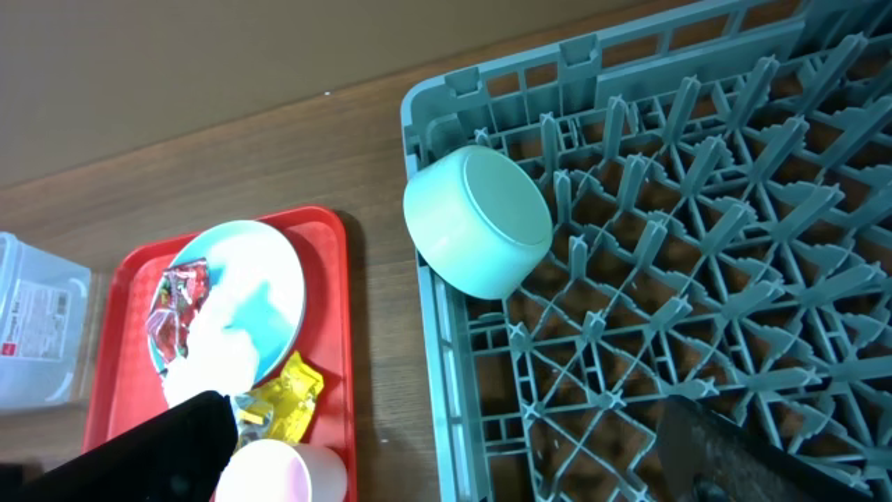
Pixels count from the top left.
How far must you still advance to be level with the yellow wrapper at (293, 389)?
I'd say 24.9 centimeters.
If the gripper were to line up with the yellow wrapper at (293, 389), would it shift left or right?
That's left.
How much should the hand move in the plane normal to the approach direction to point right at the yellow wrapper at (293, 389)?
Shift 13.7 centimeters left and 21.6 centimeters down.
